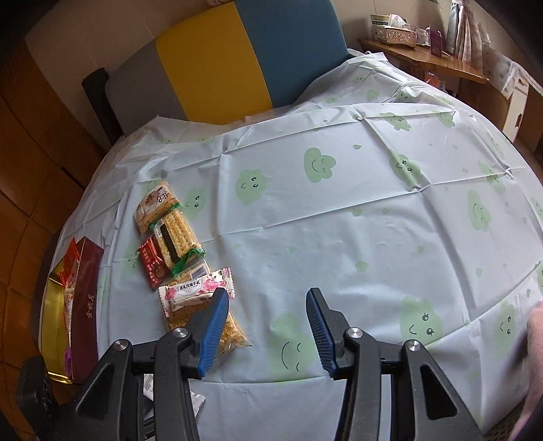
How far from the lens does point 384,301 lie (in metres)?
0.162

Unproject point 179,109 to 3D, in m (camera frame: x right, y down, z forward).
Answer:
(-0.385, -0.562, 0.737)

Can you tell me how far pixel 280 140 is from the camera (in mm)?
314

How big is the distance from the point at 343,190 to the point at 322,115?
7.33 inches

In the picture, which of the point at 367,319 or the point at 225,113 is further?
the point at 225,113

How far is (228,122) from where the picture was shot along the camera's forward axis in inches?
31.49

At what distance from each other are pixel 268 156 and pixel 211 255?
0.170m

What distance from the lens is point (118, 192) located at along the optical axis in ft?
1.350

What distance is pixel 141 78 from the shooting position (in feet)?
1.972

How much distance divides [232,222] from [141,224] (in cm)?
15.6

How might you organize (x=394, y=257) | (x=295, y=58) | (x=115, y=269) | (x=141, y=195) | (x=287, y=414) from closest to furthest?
(x=287, y=414)
(x=394, y=257)
(x=115, y=269)
(x=141, y=195)
(x=295, y=58)

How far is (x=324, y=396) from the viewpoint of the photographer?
0.134 m

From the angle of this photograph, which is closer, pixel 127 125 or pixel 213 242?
pixel 213 242

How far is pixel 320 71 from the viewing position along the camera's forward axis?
0.614 metres

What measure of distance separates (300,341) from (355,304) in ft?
0.198

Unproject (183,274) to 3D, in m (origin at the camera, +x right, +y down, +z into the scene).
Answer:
(-0.092, 0.042, 0.217)

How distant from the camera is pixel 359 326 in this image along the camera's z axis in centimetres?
15.9

